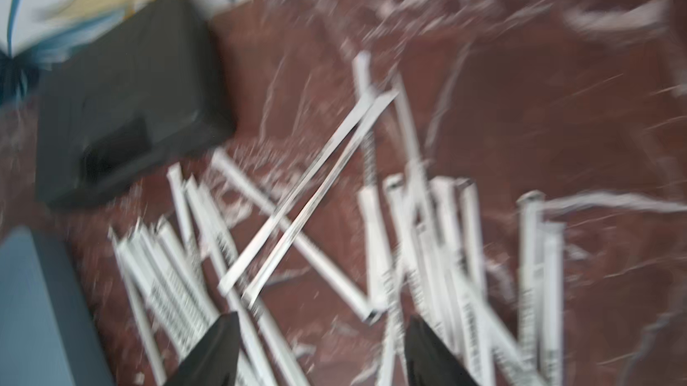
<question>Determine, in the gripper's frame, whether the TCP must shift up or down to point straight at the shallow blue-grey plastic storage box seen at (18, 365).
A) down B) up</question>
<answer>A) down</answer>
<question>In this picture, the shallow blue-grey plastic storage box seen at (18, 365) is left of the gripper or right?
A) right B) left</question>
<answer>B) left</answer>
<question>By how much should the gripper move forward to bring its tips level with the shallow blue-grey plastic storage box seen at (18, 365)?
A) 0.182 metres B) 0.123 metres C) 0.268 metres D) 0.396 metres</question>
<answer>B) 0.123 metres</answer>
